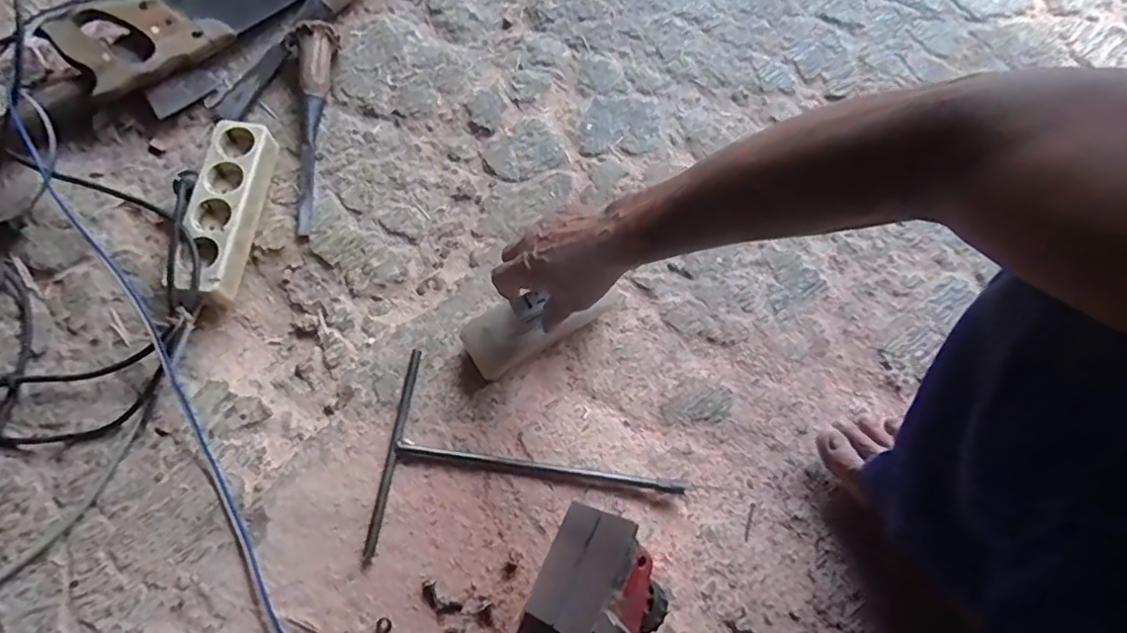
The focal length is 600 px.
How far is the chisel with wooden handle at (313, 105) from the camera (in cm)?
68.0
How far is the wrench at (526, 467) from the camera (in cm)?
57.6
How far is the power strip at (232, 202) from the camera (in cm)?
63.9
